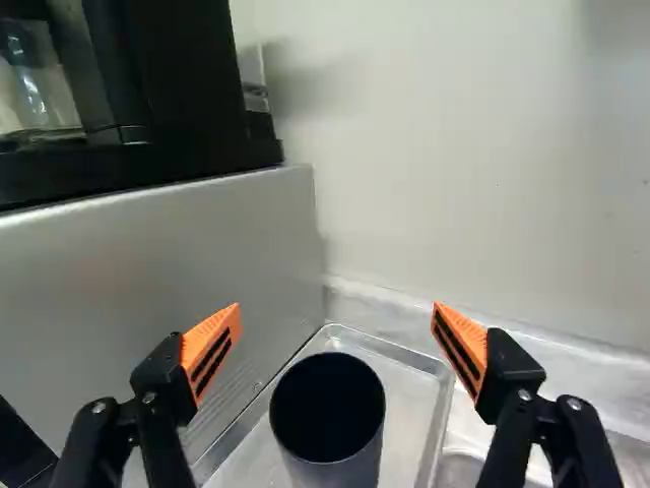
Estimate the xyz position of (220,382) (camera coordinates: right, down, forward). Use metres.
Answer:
(-0.135, 0.154, 0.287)

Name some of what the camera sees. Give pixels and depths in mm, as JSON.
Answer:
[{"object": "tray", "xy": [408, 399], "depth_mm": 357}]

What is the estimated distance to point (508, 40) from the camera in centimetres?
25.7

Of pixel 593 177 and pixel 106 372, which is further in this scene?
pixel 593 177

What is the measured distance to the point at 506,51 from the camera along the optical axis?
26.2 cm

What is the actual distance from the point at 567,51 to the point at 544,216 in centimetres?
17.4

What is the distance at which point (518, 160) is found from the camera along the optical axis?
0.958 ft

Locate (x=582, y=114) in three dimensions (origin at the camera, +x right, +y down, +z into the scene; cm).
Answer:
(26.4, -14.7, 24.9)

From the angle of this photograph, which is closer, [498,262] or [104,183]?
[104,183]

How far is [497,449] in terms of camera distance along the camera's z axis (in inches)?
3.31

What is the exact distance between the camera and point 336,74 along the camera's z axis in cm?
36.2

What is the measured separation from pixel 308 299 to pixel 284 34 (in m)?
0.429

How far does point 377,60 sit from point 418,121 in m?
0.101

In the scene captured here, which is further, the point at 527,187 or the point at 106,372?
the point at 527,187

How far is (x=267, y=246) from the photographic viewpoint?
31.4 centimetres

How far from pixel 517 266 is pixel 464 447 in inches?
9.62

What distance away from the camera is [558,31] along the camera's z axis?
0.769 ft

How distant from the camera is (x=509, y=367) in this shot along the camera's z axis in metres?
0.101
